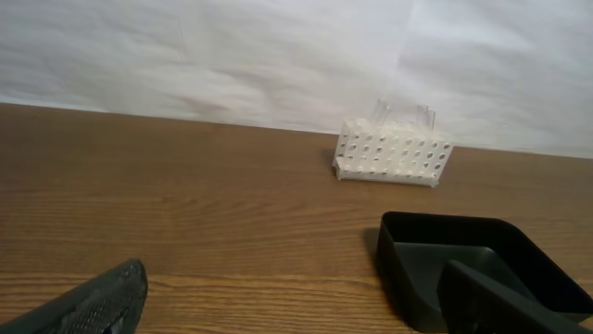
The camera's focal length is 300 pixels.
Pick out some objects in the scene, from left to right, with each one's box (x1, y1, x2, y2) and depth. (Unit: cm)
1. white test tube rack: [334, 119, 453, 187]; 48.0 cm
2. black plastic tray: [377, 212, 593, 332]; 37.1 cm

